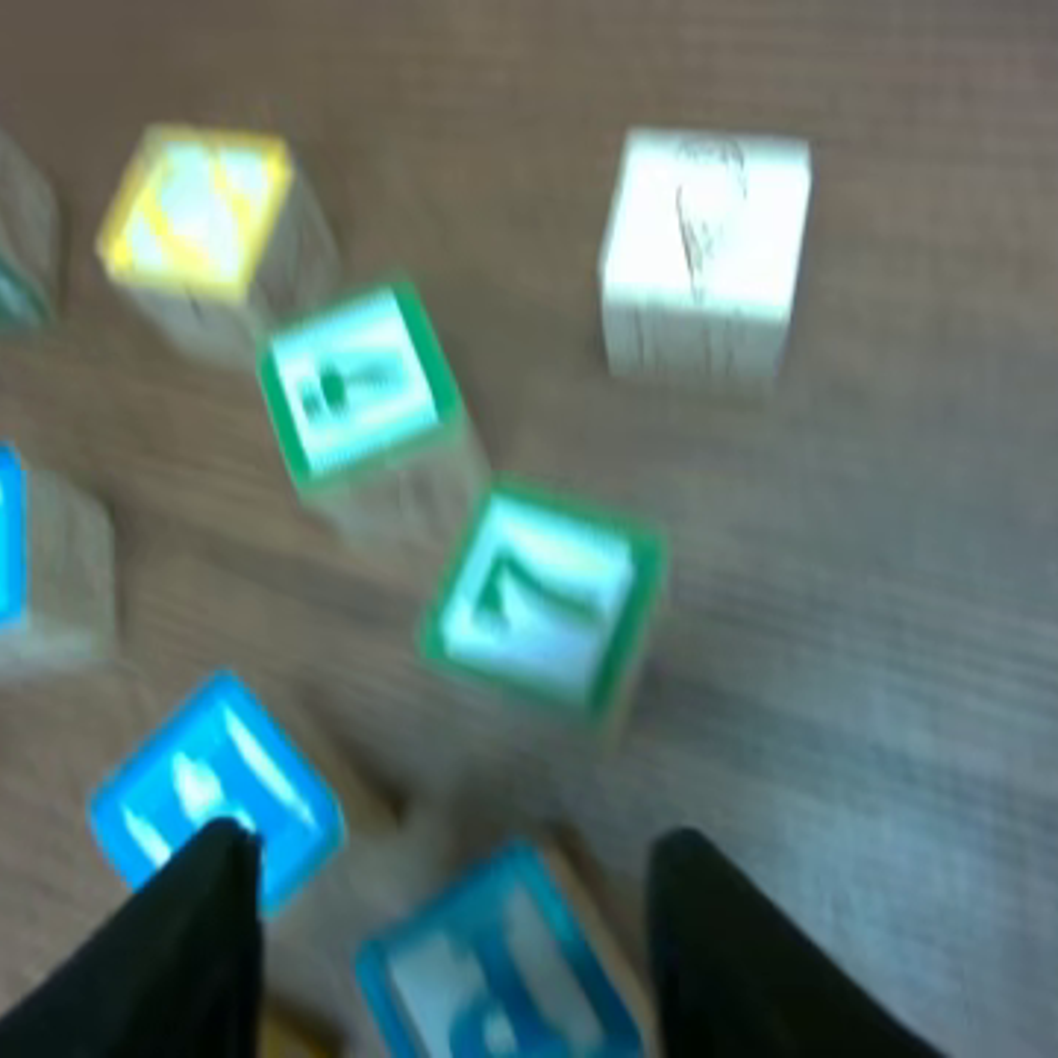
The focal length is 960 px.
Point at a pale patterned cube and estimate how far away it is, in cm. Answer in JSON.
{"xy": [703, 251], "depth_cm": 15.2}
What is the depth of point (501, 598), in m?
0.140
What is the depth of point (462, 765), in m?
0.164
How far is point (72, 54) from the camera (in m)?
0.237
